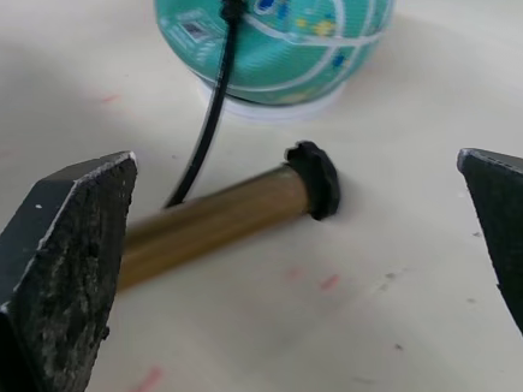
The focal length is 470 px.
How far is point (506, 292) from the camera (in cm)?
8.6
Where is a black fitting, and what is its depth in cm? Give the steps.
Pixel: (308, 160)
Edges: (299, 142), (333, 214)
Span in the image = √((333 − 299)² + (214 − 142)²) = 80 px
True span ≈ 4.4 cm
Depth = focal length × true span / span in the image = 470 × 4.4 / 80 = 25.9 cm
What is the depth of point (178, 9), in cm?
33.1
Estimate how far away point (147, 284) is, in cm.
24.7
